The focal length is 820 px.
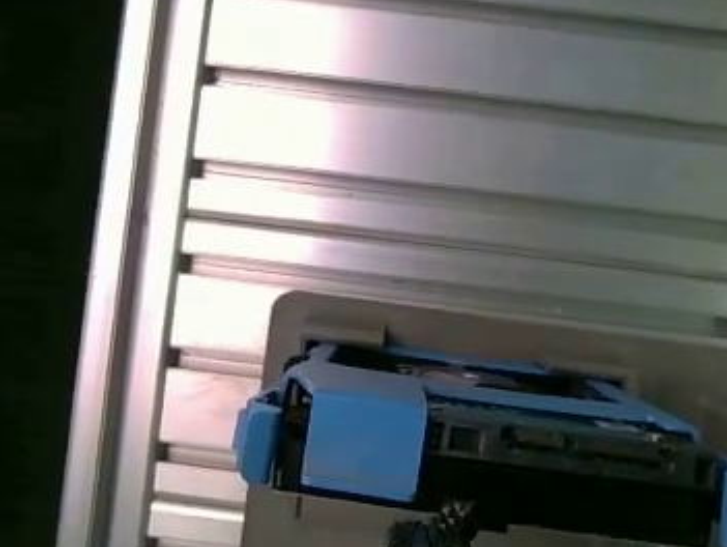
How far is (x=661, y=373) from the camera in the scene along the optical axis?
33.1 centimetres

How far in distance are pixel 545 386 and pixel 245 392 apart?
124 millimetres

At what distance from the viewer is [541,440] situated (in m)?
0.187

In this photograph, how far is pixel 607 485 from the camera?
0.608ft

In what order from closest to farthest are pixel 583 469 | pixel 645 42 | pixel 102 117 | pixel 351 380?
1. pixel 583 469
2. pixel 351 380
3. pixel 645 42
4. pixel 102 117

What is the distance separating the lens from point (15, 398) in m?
1.190

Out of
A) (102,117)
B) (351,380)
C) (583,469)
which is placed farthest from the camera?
(102,117)

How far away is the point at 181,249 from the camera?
345mm

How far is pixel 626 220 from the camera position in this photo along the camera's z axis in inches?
13.19

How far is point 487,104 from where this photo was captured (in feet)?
1.103

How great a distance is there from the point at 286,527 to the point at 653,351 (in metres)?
0.164

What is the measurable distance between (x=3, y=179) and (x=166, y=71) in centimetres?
94.9

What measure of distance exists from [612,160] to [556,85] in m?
0.039

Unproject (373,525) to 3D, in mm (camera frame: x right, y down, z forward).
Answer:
(4, 100, 330)

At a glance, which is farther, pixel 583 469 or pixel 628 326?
pixel 628 326

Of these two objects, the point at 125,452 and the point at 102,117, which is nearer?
the point at 125,452

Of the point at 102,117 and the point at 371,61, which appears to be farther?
the point at 102,117

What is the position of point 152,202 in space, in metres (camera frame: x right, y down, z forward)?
(-0.089, -0.030, 0.346)

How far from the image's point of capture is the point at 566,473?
186 mm

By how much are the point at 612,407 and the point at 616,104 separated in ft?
0.505

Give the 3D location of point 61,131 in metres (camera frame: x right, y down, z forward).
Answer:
(-0.435, -0.204, 1.175)

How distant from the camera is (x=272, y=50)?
0.340 m

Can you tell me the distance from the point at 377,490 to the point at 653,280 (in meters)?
0.197
